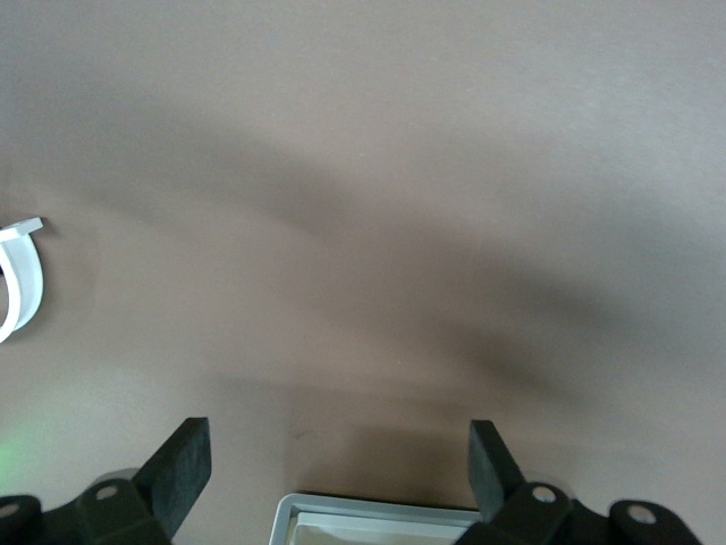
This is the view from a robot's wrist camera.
How far is the surface at (386, 382) from where the picture was taken?

14.5 in

is the surface at (77, 252) further away than 7.6 in from cam
True or false?

true

Estimate the real-world distance between the surface at (77, 252) and the surface at (226, 226).

4.8 in

When you look at this picture and think about how far things are from the camera, which would you say is nearer, the surface at (427, 156) or the surface at (253, 391)?

the surface at (427, 156)

